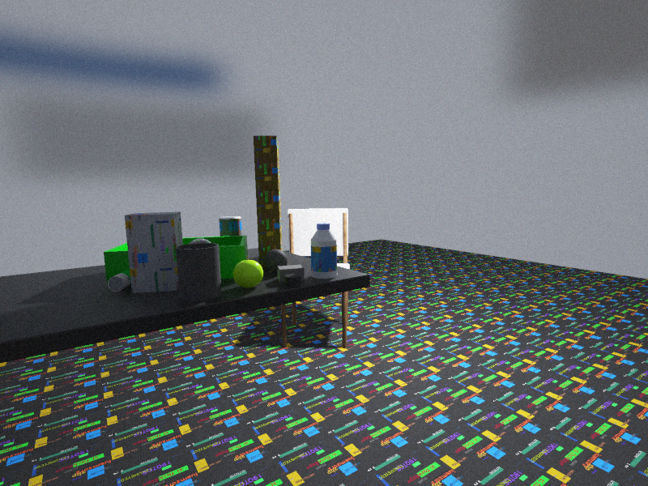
Let me know the depth of the mug at pixel (198, 271). In m, please. Just the number. 0.684
Identify whichever of the box at pixel (153, 250) and the spot at (524, 387) lies farther from the camera. spot at (524, 387)
Give the depth of the battery at pixel (120, 281) relative to the camera. In m, please. Just the number. 0.762
Could you estimate how far the spot at (175, 381) is from the camera, in m? Just the number. 1.952
Which one is farther, camera-wise: the spot at (508, 328) or the spot at (119, 276)? spot at (508, 328)
distance camera the spot at (178, 250)
In m, please. Just the number. 0.686
what is distance between the battery at pixel (120, 281) and the mug at pixel (198, 271)
In m, please. Just the number. 0.204
is the spot at (594, 388) more distant from the lens than the spot at (264, 187) yes
